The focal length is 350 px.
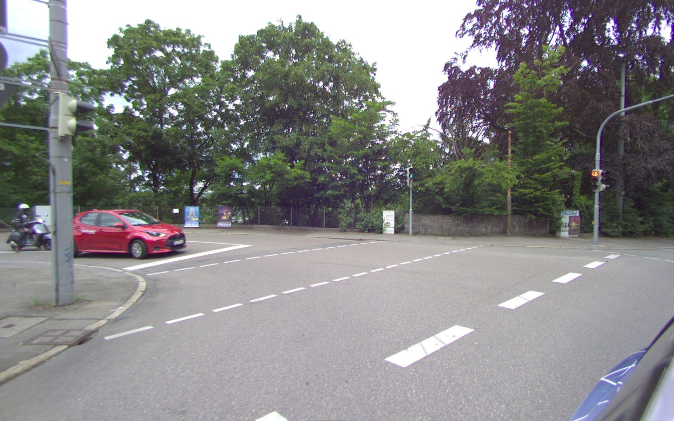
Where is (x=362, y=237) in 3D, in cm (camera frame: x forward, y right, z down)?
(1668, 144, 142)

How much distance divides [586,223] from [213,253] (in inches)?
755

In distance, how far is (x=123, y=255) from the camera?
1141cm

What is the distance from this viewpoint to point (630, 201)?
19.4 metres

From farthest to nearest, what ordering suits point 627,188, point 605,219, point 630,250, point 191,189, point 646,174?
point 191,189
point 627,188
point 605,219
point 646,174
point 630,250

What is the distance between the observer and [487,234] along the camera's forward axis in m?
17.6

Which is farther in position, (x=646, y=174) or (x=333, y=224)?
(x=333, y=224)

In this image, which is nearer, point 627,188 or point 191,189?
point 627,188

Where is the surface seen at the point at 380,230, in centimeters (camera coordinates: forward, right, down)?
(1787, 245, 119)

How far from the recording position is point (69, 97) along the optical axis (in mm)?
5196

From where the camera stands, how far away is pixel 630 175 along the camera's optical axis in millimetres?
20262

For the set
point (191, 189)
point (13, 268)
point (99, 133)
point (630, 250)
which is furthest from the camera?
point (191, 189)

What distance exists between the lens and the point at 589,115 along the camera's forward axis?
18412 millimetres

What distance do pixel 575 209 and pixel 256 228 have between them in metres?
17.1

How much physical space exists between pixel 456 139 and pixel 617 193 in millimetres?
9193

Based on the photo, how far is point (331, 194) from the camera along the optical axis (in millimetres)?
18782

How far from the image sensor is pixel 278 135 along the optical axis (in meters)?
18.5

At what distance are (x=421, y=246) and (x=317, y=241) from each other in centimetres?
439

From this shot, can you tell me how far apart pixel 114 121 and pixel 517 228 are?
24488 millimetres

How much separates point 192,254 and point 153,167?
15290 millimetres

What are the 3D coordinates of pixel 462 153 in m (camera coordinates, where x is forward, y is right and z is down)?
(20.17, 7.53, -2.97)

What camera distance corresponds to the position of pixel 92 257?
11142mm
